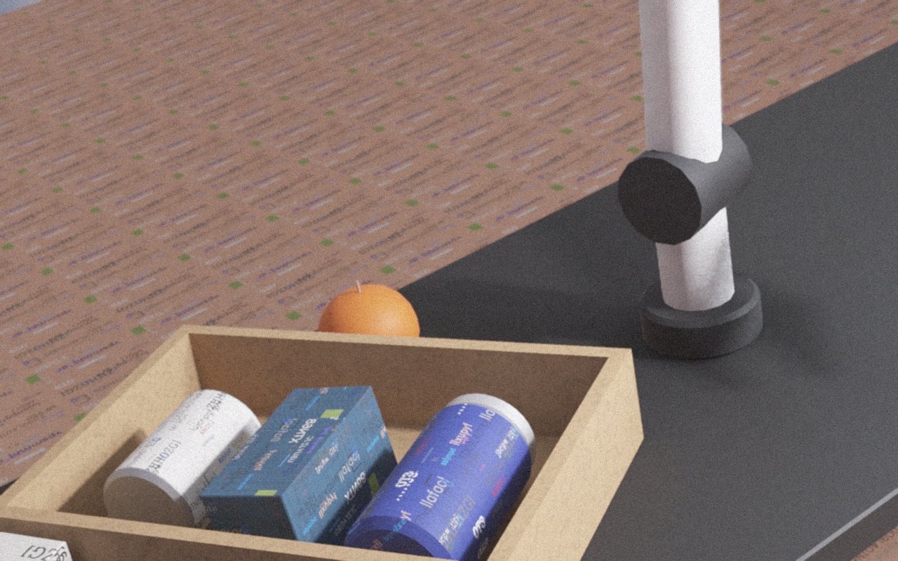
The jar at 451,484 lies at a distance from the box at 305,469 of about 97 mm.
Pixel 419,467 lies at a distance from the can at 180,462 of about 186 mm.
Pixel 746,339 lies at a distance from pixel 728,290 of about 41 mm.
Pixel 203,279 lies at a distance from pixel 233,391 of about 1933 mm.
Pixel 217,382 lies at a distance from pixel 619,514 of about 373 mm.
